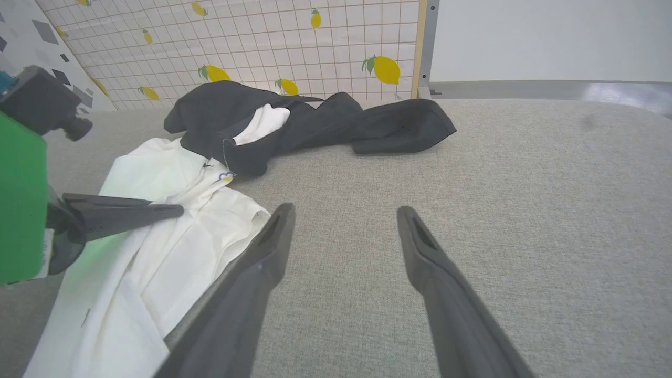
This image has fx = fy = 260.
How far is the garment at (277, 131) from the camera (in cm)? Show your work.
True size ~ 30.3 cm
Endpoints: (164, 121), (430, 146)
Size in the image = sqrt((430 - 164)**2 + (146 - 121)**2) = 267 px
Distance from the camera = focal length * true size / size in the image = 260 * 30.3 / 267 = 29.5 cm
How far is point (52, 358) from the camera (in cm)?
16.5
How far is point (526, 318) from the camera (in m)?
0.16
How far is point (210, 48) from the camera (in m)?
0.80
